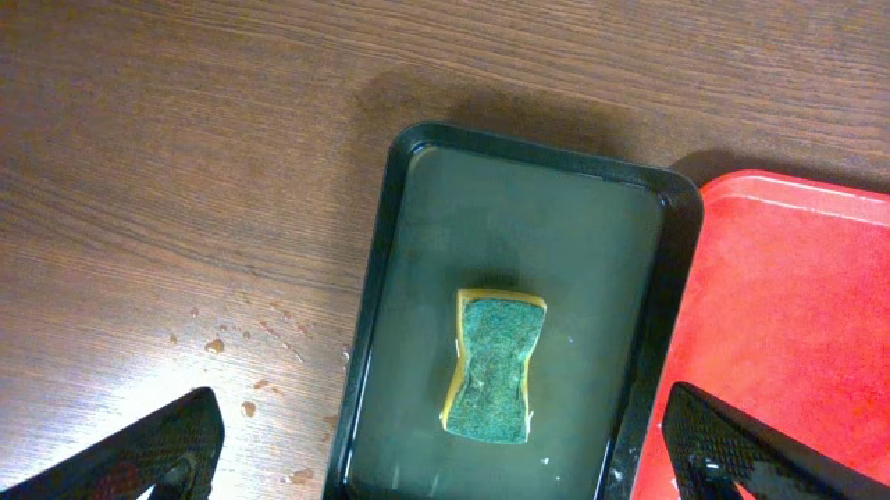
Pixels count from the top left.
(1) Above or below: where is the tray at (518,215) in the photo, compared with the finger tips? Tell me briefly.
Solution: In the photo, the tray at (518,215) is above the finger tips.
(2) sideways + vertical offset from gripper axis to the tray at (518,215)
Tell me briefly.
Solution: It's 0.048 m right and 0.041 m down.
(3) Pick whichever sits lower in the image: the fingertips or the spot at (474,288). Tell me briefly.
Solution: The fingertips are lower in the image.
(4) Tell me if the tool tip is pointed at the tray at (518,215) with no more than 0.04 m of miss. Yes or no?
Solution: No.
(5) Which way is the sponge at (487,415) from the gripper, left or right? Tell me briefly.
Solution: I'm going with right.
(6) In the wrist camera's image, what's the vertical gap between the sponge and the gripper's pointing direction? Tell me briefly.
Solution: Jog 0.149 m down.
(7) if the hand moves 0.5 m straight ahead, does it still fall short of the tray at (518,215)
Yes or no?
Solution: No.
